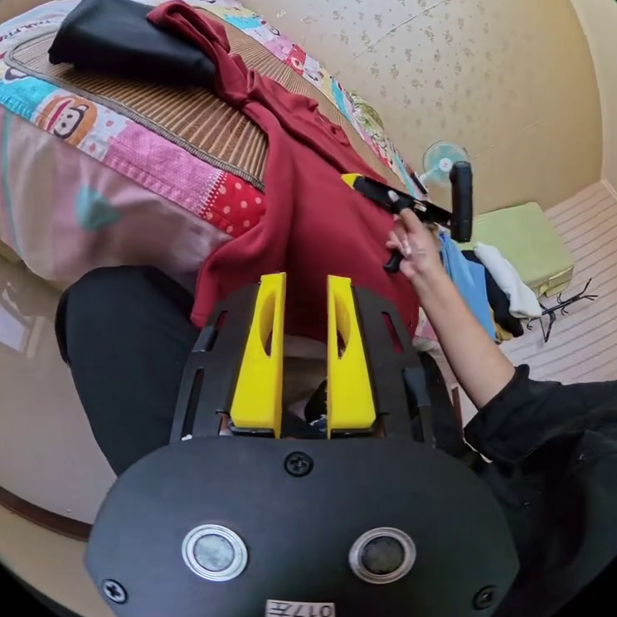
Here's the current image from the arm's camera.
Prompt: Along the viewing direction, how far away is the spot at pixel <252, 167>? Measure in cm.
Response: 25.4 centimeters

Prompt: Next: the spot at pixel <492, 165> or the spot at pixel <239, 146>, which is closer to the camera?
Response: the spot at pixel <239, 146>

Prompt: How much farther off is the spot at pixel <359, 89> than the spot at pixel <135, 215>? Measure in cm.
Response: 94.4 centimeters

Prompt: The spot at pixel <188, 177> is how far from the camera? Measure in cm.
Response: 19.6 centimeters

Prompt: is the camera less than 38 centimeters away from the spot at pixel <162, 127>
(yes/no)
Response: yes

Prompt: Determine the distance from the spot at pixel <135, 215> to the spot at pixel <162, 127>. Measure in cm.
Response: 10.3 centimeters

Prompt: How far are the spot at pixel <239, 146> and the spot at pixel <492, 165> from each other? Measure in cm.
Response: 240.7 centimeters

